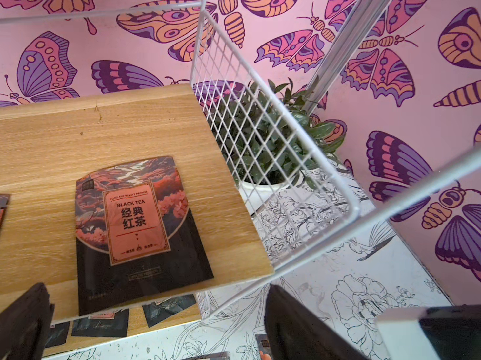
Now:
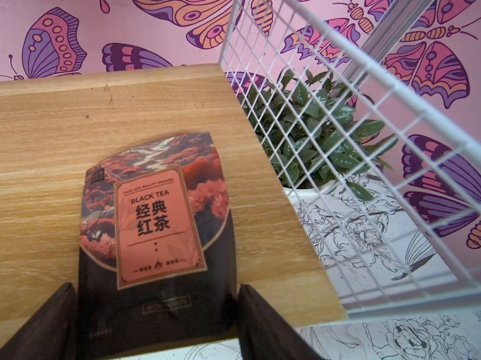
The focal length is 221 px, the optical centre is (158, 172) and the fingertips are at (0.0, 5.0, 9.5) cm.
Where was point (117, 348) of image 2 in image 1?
[109, 303]
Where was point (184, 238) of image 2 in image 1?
[156, 231]
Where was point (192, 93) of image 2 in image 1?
[167, 110]
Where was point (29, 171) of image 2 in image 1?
[36, 179]
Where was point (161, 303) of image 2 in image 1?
[141, 273]
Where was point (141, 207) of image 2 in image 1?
[125, 210]
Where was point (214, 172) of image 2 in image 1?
[176, 187]
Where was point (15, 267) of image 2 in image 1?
[32, 252]
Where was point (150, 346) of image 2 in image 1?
[132, 300]
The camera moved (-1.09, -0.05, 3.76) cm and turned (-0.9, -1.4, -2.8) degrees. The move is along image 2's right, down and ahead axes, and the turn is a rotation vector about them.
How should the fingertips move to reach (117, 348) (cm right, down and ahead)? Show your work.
Match in image 1: (109, 303)
Lens distortion: small
With the camera's turn undone = (109, 303) rotated by (0.9, 1.4, 2.8) degrees = (109, 295)
Parallax in y = 295 − 348 = -53 px
Pixels from centre = 295 − 172 = 123 px
Depth = (focal length × move down − pixels from centre × move ahead) / parallax = (221 × (-0.05) − 123 × 3.76) / (-53) = (-11.05 − 462.48) / (-53) = -473.53 / (-53) = 8.9 cm
Right of the camera ≈ -1.6 cm
Down from the camera ≈ 6.7 cm
Offset = (right, down, depth) − fingertips = (-1.6, 6.7, 8.9) − (0.0, 5.0, 9.5) = (-1.6, 1.7, -0.6) cm
Between the fingers? maybe
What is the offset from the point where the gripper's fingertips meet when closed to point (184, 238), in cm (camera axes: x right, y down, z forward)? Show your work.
Match in image 1: (156, 231)
Lens distortion: small
With the camera's turn undone = (156, 231) rotated by (0.9, 1.4, 2.8) degrees = (159, 227)
Parallax in x = 159 − 184 = -25 px
Pixels from centre = 159 − 158 = 1 px
Depth = (focal length × move right − pixels from centre × move ahead) / parallax = (221 × (-1.09) − 1 × 3.76) / (-25) = (-240.89 − 3.76) / (-25) = -244.65 / (-25) = 9.8 cm
Right of the camera = (x − centre x) × depth / focal length = (184 − 158) × 9.8 / 221 = 1.2 cm
Down from the camera = (y − centre y) × depth / focal length = (238 − 172) × 9.8 / 221 = 2.9 cm
Offset = (right, down, depth) − fingertips = (1.2, 2.9, 9.8) − (0.0, 5.0, 9.5) = (1.2, -2.1, 0.3) cm
Between the fingers? no
